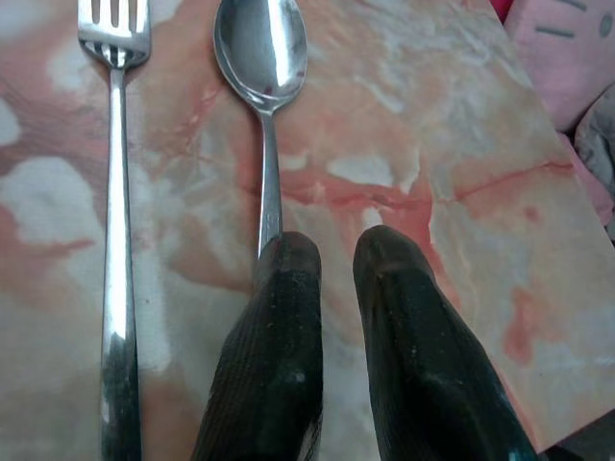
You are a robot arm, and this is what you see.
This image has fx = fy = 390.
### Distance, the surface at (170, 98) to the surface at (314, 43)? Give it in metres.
0.088

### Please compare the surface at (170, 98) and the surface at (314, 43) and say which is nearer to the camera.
surface at (170, 98)

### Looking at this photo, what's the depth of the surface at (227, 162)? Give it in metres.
0.143

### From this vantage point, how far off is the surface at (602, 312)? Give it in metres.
0.216

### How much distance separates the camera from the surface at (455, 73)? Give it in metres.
0.249

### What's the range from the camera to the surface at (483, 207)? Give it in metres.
0.205

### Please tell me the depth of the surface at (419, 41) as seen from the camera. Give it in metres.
0.244

